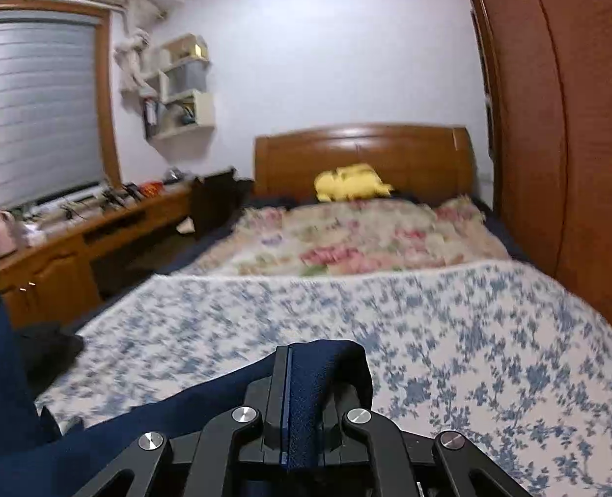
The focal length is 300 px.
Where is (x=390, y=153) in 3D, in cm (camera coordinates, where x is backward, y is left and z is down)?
(-193.9, -56.1, -63.0)

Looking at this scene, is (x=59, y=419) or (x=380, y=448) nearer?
(x=380, y=448)

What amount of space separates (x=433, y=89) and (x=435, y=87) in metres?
0.020

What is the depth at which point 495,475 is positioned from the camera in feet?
0.157

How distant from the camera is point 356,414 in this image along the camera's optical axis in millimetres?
76

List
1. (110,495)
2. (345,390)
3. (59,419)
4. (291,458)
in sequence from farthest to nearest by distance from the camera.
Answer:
(59,419)
(345,390)
(291,458)
(110,495)

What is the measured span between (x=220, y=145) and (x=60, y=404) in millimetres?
2368

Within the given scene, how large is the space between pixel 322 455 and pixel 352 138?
7.029ft

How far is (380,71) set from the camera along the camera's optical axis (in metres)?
1.900

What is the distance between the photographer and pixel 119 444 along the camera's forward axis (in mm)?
147

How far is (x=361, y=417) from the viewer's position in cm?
7.5

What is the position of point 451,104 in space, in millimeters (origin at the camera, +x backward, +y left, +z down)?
(-1774, -985, -985)

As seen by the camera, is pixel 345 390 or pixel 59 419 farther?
pixel 59 419

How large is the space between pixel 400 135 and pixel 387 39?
77.3 centimetres

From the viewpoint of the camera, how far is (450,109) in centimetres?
178.2

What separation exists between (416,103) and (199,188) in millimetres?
1516

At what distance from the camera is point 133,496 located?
1.65 inches

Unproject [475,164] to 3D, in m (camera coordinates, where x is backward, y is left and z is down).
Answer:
(-1.782, -1.121, -0.572)

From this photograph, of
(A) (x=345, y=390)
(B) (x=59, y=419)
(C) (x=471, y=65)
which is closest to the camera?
(A) (x=345, y=390)

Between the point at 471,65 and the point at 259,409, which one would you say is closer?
the point at 259,409

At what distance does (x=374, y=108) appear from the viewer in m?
1.971

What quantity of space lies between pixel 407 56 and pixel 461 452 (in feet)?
7.732

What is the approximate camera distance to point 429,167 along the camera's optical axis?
72.84 inches
